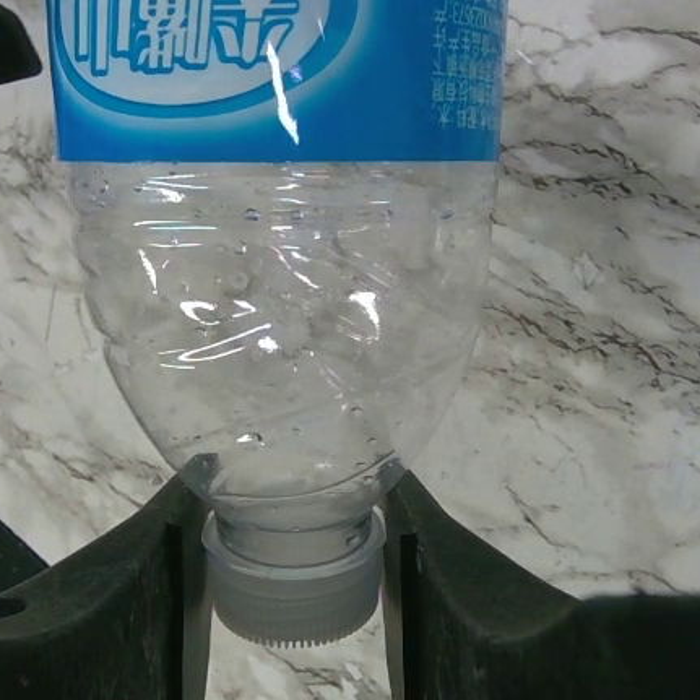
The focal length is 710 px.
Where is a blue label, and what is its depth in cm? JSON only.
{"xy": [250, 75], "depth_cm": 7.5}
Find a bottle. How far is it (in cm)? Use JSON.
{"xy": [280, 112], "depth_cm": 7.7}
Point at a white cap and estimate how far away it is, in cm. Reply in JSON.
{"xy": [283, 604], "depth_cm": 11.0}
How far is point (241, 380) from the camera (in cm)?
9.2
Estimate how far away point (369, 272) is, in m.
0.088
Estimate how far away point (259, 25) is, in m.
0.074
